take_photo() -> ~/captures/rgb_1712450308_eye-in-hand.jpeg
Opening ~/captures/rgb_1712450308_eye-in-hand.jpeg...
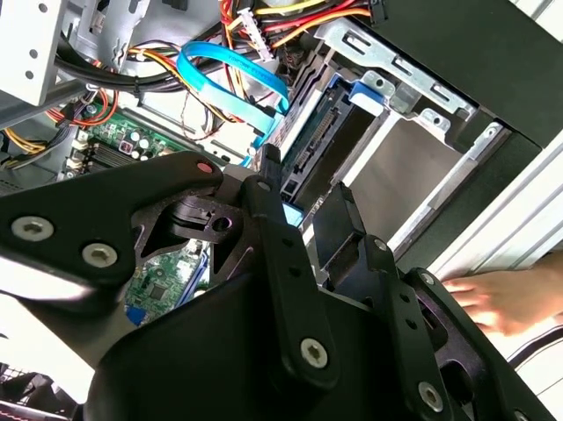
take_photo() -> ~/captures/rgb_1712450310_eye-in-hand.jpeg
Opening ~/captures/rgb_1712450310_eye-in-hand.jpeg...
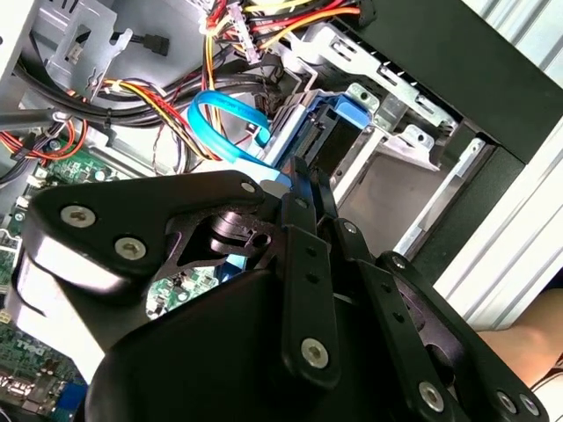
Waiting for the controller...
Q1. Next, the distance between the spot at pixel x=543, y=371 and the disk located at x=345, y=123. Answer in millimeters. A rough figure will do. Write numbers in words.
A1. Three hundred ninety-six millimetres.

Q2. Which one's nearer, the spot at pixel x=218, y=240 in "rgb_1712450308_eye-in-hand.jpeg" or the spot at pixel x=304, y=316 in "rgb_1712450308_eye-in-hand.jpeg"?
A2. The spot at pixel x=304, y=316 in "rgb_1712450308_eye-in-hand.jpeg".

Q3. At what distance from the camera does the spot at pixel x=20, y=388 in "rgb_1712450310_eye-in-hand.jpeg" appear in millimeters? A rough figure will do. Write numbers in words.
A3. Three hundred twenty-nine millimetres.

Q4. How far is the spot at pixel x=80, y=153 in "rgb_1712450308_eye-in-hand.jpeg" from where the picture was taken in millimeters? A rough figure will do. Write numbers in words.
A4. Three hundred nine millimetres.

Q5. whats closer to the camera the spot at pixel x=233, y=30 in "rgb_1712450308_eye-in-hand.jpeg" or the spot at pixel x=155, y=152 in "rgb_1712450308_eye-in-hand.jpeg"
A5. The spot at pixel x=233, y=30 in "rgb_1712450308_eye-in-hand.jpeg".

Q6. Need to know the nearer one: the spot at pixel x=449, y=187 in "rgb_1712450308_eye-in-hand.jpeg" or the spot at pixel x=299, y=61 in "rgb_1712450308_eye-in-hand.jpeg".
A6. The spot at pixel x=449, y=187 in "rgb_1712450308_eye-in-hand.jpeg".

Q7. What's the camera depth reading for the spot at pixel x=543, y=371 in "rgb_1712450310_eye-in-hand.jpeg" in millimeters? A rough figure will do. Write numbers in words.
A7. Three hundred seventy-seven millimetres.

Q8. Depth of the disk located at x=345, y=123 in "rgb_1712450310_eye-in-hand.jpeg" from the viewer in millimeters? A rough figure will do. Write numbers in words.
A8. One hundred seventy-one millimetres.

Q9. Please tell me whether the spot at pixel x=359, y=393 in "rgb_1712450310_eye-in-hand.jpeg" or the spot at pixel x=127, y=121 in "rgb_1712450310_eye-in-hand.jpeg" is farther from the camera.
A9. The spot at pixel x=127, y=121 in "rgb_1712450310_eye-in-hand.jpeg".

